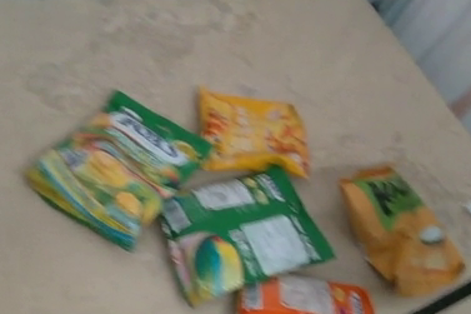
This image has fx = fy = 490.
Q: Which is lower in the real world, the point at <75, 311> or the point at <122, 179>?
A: It's the point at <75, 311>.
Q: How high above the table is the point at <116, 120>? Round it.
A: It's 0.02 m up.
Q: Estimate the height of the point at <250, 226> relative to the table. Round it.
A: Its height is 0.03 m.
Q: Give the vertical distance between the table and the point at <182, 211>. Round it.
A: Its height is 0.02 m.
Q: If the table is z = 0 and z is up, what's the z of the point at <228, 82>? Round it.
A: Its height is 0.00 m.
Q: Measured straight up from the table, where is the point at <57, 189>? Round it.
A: It's 0.02 m up.
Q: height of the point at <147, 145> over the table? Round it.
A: It's 0.03 m up.
